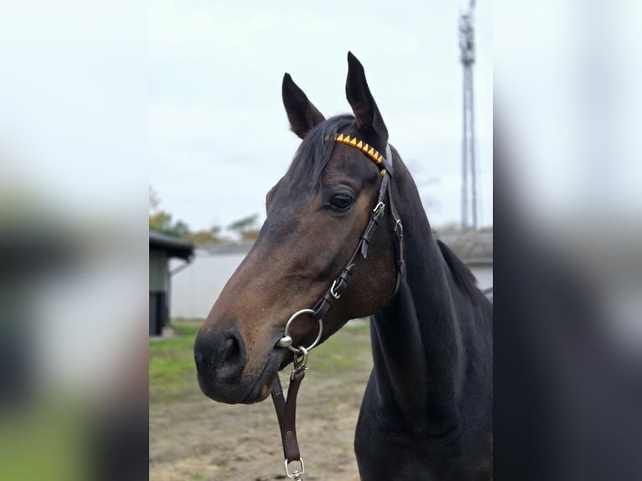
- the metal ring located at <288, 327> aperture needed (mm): 78
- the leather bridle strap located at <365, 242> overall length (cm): 34
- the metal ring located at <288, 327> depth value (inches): 59
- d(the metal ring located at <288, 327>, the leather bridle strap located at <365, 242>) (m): 0.22
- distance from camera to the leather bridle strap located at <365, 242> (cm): 158
